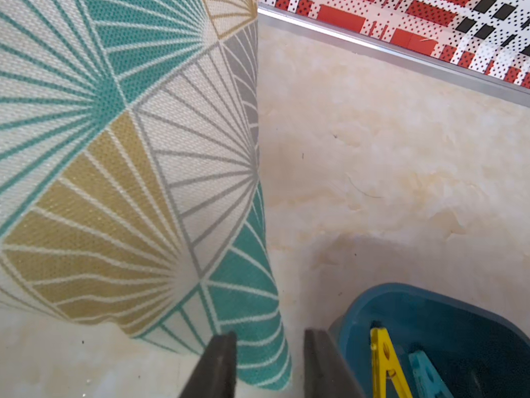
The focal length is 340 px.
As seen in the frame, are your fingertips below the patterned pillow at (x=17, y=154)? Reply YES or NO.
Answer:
YES.
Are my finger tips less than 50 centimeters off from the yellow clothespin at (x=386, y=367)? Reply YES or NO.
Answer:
YES
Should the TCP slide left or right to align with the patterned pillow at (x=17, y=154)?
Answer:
Easy: left.
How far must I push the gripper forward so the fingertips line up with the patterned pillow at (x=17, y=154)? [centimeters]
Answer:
The patterned pillow at (x=17, y=154) is 5.5 centimeters ahead.
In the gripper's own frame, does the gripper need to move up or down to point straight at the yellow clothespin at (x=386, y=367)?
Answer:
It's down in the gripper's frame.
